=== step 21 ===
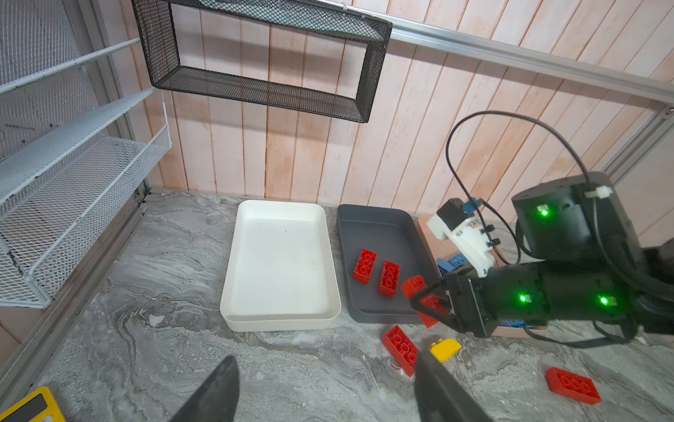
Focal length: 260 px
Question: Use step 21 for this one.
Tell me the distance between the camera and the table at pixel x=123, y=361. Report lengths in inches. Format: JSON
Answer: {"value_in": 13.2}

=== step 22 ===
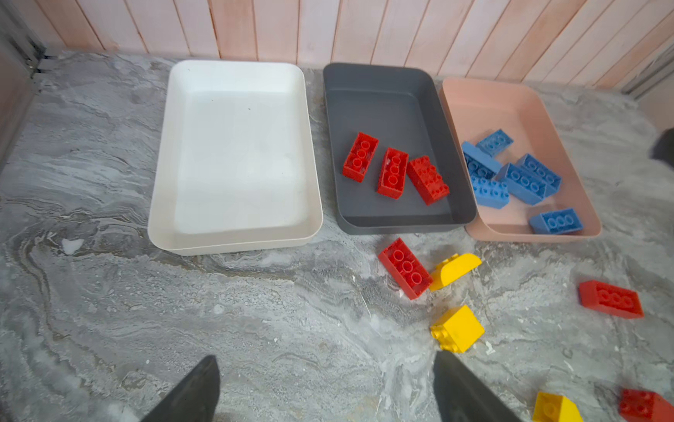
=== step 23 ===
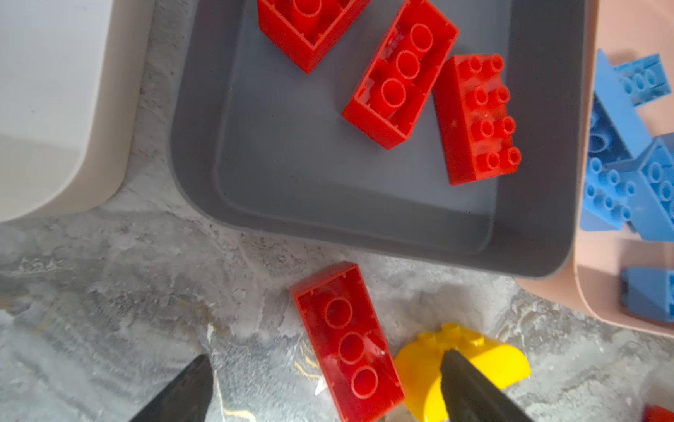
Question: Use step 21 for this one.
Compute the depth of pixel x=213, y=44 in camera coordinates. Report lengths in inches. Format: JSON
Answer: {"value_in": 19.0}

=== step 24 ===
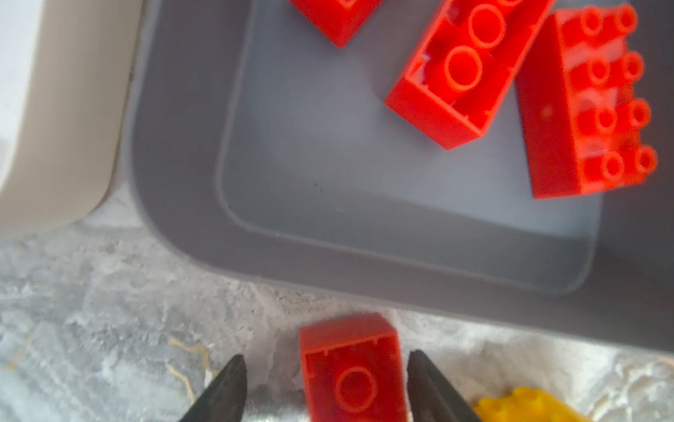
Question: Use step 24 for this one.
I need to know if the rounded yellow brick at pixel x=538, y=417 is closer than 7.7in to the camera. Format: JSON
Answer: {"value": true}

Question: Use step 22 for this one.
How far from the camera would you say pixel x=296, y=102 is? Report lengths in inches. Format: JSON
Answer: {"value_in": 16.2}

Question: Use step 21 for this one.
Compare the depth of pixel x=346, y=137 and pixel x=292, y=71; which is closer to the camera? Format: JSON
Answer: {"value": "pixel x=292, y=71"}

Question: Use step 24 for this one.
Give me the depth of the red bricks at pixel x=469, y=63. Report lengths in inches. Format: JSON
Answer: {"value_in": 3.6}

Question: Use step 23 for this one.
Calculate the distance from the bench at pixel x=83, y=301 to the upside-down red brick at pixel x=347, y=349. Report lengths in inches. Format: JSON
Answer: {"value_in": 4.5}

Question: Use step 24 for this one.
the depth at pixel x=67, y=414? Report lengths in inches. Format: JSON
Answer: {"value_in": 3.4}

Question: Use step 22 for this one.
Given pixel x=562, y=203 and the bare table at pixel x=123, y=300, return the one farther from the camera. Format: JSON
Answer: {"value": "pixel x=562, y=203"}

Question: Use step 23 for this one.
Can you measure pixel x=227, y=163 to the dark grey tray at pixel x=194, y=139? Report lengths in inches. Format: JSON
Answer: {"value_in": 1.0}

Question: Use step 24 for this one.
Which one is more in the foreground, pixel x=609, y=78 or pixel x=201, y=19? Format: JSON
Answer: {"value": "pixel x=201, y=19"}

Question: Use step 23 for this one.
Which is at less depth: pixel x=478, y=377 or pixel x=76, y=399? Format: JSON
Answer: {"value": "pixel x=478, y=377"}

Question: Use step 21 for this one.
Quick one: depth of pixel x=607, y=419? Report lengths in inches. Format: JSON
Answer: {"value_in": 16.5}

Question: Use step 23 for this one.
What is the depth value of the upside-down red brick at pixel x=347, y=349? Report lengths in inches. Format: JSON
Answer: {"value_in": 4.7}

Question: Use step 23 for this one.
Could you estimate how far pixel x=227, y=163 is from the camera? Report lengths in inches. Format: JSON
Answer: {"value_in": 4.9}

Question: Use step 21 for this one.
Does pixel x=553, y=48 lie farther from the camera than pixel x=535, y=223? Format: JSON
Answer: {"value": true}

